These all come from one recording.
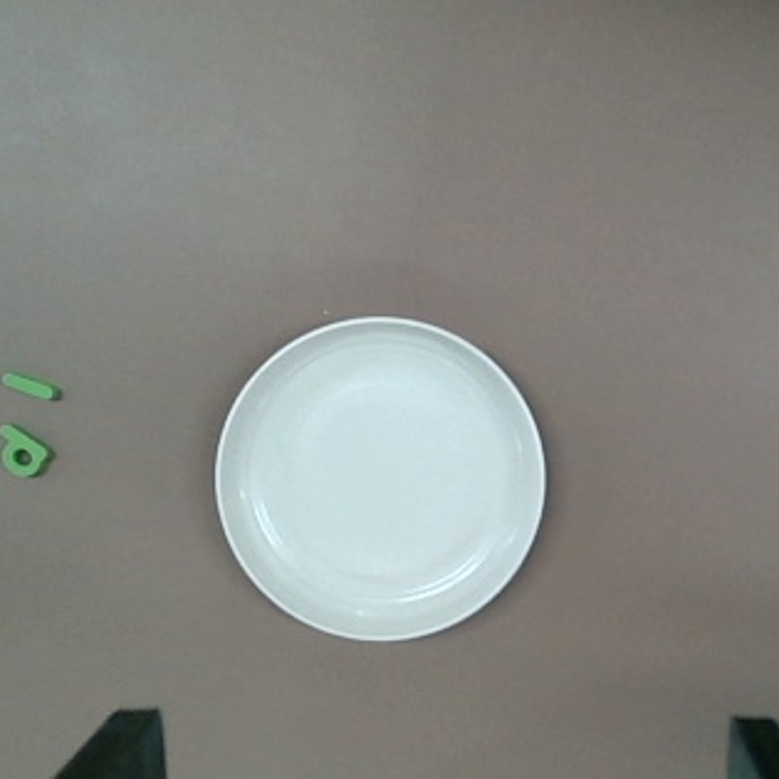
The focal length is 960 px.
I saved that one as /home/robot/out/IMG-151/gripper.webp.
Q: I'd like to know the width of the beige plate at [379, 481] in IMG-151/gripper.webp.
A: 7.9 inches
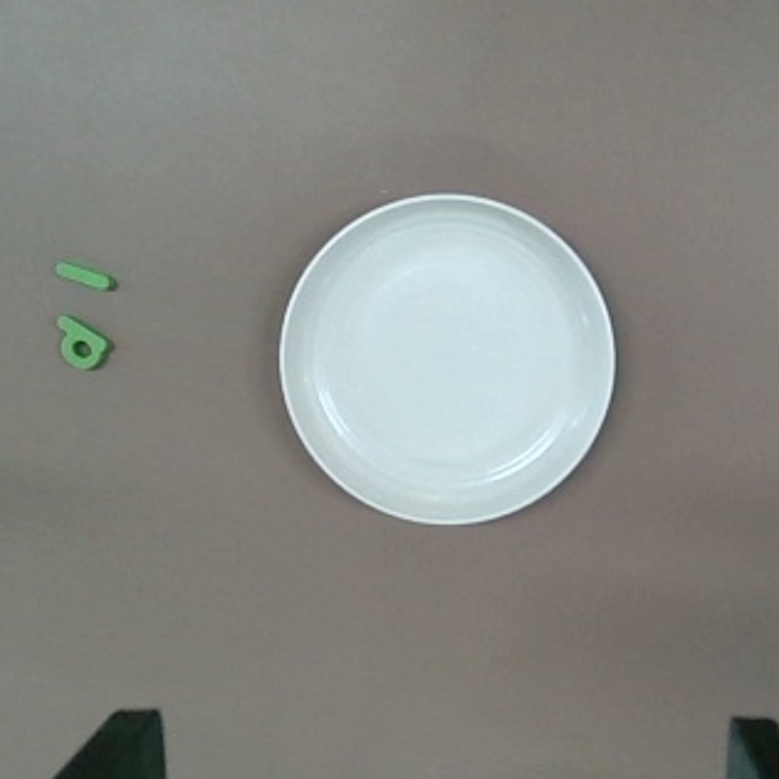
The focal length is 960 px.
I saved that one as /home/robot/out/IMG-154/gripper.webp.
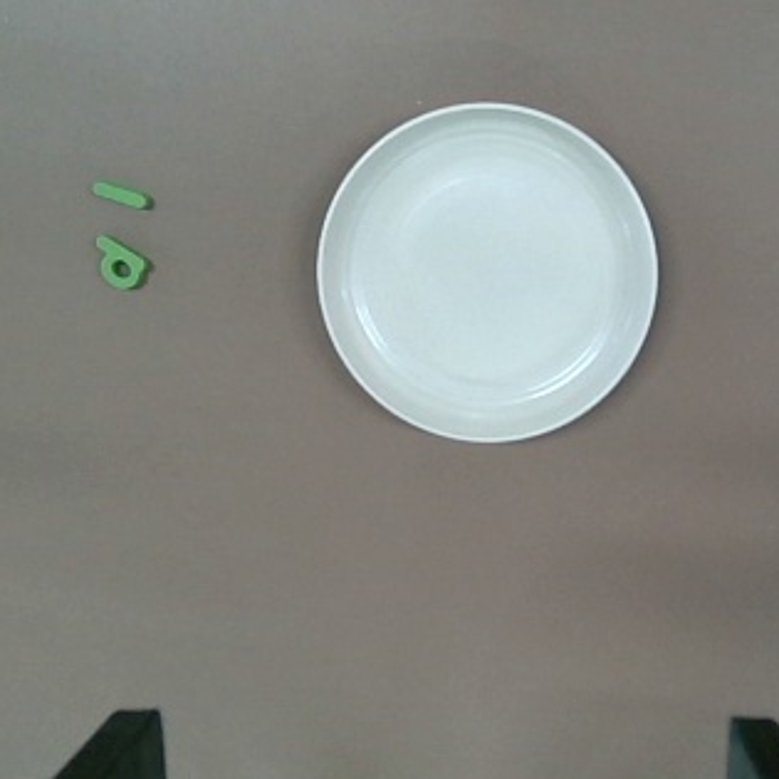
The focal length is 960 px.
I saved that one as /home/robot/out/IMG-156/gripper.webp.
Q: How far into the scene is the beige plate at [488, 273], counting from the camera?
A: 22.8 inches
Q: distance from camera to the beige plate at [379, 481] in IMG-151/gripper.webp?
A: 23.6 inches
